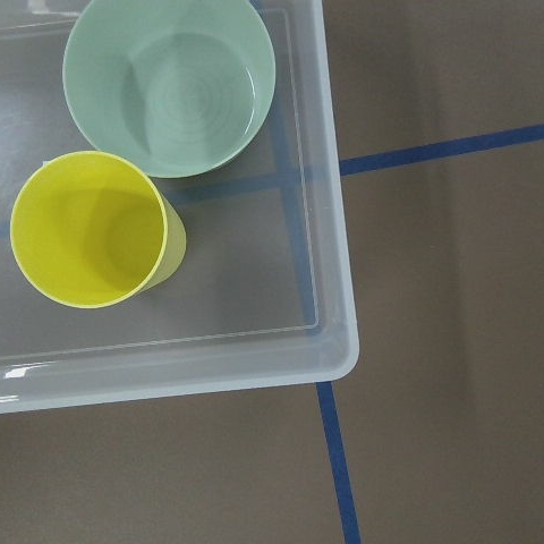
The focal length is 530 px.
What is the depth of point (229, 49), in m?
0.339
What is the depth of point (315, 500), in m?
0.335
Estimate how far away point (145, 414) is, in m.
0.335
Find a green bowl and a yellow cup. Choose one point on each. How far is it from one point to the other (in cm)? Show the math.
Green bowl: at (170, 78), depth ≈ 33.8 cm
Yellow cup: at (98, 237), depth ≈ 32.4 cm
Difference in the image plane ≈ 11.1 cm
Depth difference = 33.8 - 32.4 = 1.4 cm
Distance = √(difference in the image plane² + depth difference²) = √(11.1² + 1.4²) = 11.2 cm
